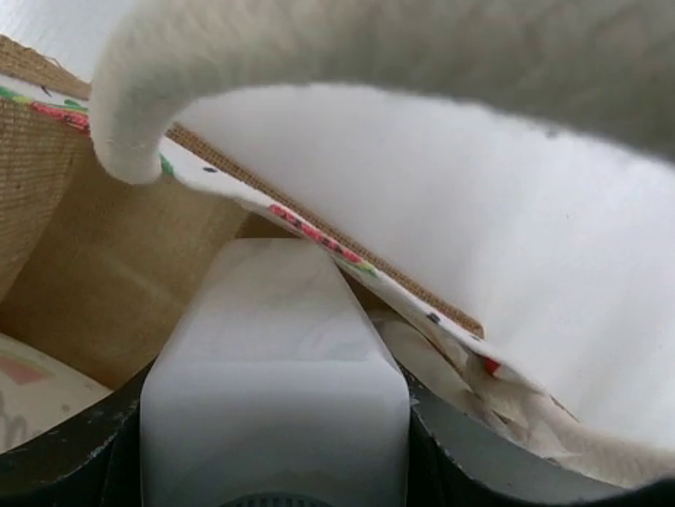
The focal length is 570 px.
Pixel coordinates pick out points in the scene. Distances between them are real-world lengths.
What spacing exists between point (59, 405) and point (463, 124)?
21.8 centimetres

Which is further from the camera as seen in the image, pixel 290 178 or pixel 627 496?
pixel 290 178

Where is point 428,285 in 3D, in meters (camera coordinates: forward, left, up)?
(0.286, -0.045, -0.016)

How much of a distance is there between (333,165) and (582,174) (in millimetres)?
122

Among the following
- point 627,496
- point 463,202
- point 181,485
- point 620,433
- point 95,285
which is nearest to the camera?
point 627,496

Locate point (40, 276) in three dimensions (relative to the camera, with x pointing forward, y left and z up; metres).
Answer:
(0.253, 0.137, -0.011)

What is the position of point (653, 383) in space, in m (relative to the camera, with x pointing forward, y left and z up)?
(0.310, -0.166, -0.069)

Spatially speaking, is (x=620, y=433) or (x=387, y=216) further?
(x=620, y=433)

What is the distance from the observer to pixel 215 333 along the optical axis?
0.111m

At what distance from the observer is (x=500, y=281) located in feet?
0.954

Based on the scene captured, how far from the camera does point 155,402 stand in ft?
0.300

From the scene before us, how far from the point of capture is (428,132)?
0.276m

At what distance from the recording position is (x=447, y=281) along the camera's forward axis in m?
0.287

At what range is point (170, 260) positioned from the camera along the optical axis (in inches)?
10.32

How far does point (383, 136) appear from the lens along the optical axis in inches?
10.73

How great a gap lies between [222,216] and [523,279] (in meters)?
0.151

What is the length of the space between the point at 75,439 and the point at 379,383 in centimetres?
4.9

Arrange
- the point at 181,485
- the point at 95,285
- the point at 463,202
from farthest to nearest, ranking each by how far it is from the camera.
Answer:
the point at 463,202, the point at 95,285, the point at 181,485

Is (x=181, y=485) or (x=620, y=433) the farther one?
(x=620, y=433)

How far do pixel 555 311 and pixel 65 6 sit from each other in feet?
0.894

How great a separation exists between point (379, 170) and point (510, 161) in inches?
2.53

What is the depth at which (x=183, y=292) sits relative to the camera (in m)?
0.265

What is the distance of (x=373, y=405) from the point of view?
0.315ft
